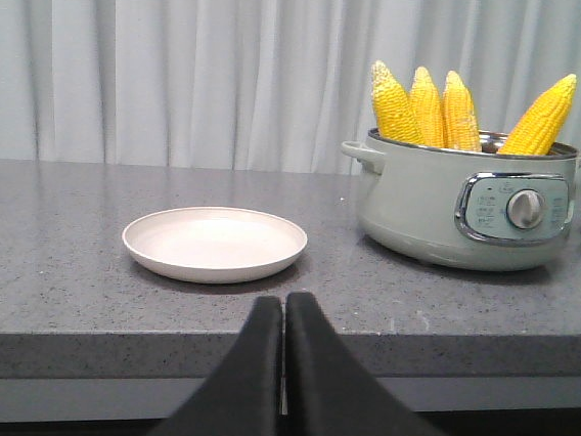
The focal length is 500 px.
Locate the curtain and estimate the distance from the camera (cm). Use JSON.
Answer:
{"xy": [171, 69], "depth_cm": 95.4}

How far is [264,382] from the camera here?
8.1cm

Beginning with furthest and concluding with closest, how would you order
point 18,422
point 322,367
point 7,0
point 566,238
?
point 7,0, point 566,238, point 18,422, point 322,367

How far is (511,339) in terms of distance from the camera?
1.446 ft

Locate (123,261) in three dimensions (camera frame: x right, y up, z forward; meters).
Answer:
(-0.173, -0.045, 0.525)

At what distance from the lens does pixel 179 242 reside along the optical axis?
56.6 centimetres

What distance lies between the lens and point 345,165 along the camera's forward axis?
103.7 centimetres

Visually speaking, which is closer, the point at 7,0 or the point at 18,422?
the point at 18,422

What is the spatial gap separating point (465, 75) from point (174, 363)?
830 mm

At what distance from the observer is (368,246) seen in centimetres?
62.0

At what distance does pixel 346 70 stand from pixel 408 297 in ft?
2.001

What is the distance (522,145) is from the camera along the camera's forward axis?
608 millimetres

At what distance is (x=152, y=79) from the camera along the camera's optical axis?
3.083 feet

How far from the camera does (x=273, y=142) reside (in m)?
1.002

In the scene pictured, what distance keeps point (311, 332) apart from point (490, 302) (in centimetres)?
44.2

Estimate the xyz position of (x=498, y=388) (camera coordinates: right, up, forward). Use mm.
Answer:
(181, -148, 452)

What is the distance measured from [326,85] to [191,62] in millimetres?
261

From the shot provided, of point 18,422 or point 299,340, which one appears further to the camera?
point 18,422
